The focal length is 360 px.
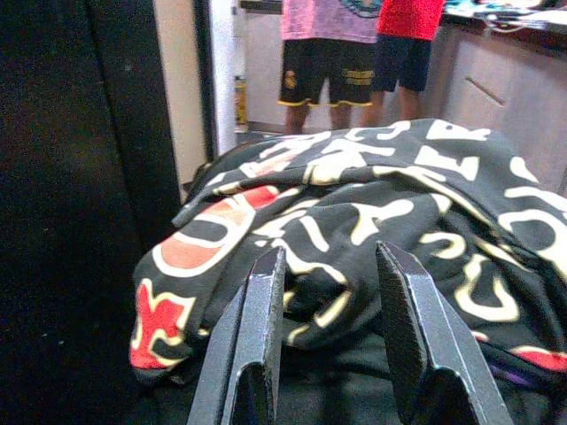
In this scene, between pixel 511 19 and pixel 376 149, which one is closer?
pixel 376 149

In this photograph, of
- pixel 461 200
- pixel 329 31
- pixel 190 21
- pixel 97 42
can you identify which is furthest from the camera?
pixel 329 31

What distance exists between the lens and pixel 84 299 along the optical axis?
30.3 centimetres

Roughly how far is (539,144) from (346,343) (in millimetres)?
1106

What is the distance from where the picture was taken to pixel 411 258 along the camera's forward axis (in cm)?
10.0

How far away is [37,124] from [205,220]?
13.4cm

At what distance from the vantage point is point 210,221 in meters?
0.201

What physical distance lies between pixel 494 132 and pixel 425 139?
1.89 inches

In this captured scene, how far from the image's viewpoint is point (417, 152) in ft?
0.728

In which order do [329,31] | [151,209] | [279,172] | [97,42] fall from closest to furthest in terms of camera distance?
[279,172], [97,42], [151,209], [329,31]

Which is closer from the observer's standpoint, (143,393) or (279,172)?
(143,393)

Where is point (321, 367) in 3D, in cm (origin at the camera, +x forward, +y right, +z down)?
(16.2, 1.4, 6.9)

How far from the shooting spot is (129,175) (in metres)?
0.348

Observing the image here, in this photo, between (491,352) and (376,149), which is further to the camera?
(376,149)

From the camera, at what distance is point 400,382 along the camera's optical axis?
8.3 cm

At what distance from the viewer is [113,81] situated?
1.005 ft

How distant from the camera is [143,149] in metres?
0.366

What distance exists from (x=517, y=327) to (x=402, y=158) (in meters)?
0.107

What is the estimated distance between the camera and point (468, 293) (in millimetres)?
167

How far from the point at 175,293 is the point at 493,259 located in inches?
6.10

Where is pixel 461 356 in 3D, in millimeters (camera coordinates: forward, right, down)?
(69, 33, 27)

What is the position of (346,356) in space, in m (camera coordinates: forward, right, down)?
(0.162, 0.026, 0.064)

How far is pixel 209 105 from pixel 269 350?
1107 mm
